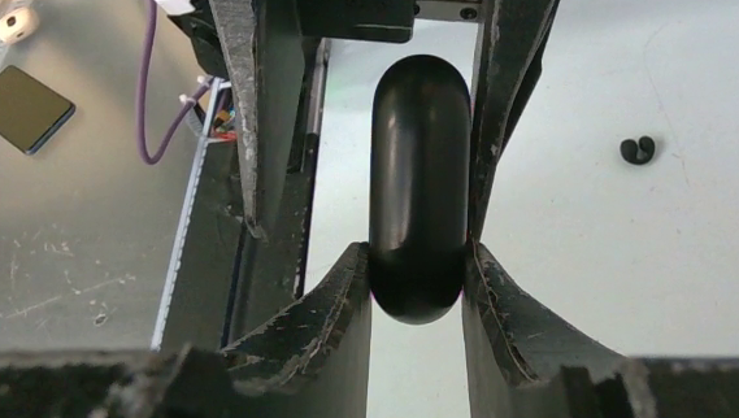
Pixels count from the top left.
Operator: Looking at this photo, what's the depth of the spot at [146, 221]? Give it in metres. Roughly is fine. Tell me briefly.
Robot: The spot at [146, 221] has a depth from the camera of 0.56 m.
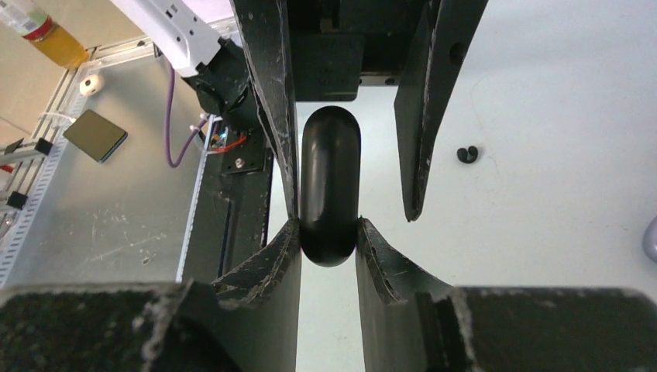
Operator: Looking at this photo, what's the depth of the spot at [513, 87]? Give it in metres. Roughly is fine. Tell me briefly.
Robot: The spot at [513, 87] has a depth from the camera of 0.47 m.
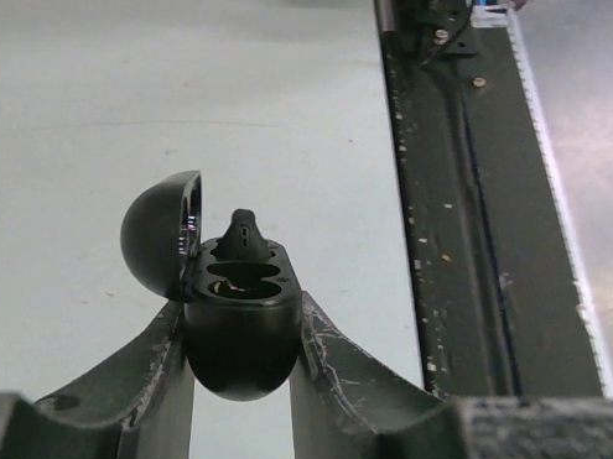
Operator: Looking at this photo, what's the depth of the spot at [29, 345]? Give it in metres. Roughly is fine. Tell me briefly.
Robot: The spot at [29, 345] has a depth from the camera of 0.35 m.
